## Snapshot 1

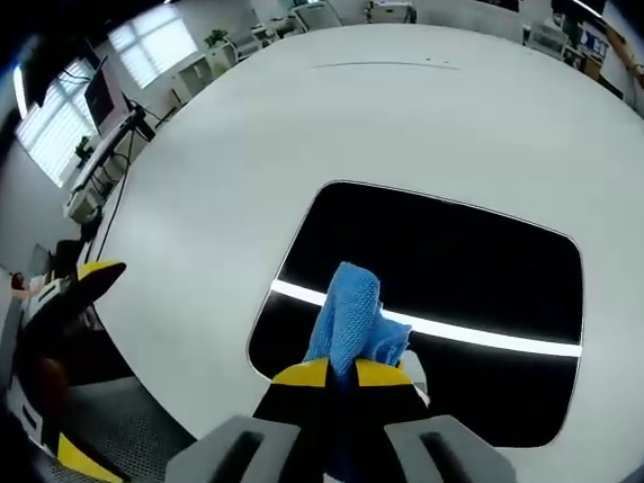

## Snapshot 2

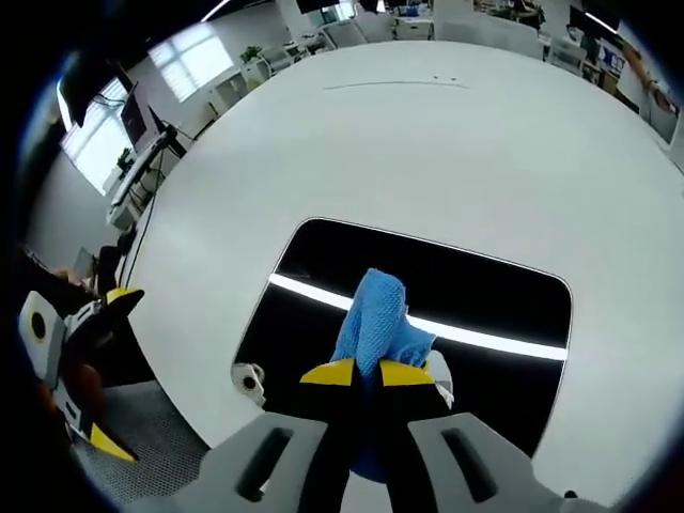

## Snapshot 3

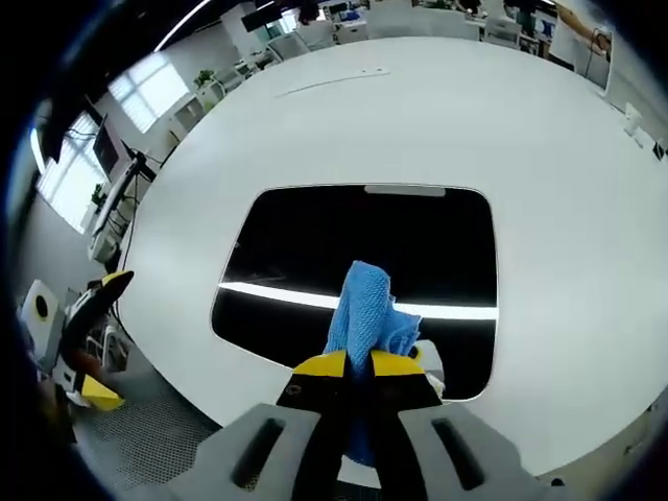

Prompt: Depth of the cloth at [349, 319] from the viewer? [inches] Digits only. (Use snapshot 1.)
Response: 4.2

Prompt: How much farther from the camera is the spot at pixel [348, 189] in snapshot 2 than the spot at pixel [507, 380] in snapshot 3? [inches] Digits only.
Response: 4.5

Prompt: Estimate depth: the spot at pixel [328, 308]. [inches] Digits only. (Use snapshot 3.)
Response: 5.8

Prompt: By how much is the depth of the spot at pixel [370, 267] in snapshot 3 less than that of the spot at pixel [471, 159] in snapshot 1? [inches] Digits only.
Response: 2.4

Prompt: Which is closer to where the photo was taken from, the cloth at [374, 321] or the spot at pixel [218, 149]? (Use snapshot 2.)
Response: cloth at [374, 321]

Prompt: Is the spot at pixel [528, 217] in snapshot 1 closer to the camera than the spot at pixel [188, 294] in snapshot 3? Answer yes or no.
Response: yes

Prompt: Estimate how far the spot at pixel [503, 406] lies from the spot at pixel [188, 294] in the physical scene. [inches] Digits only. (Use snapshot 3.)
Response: 12.2

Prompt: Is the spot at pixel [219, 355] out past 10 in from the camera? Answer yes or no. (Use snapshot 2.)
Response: no

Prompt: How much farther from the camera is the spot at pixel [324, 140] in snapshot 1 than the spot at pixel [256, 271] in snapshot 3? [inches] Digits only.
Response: 2.6

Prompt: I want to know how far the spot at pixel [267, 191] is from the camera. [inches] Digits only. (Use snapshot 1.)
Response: 8.9

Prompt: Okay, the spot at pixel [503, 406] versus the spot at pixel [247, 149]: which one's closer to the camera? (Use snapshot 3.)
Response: spot at pixel [503, 406]

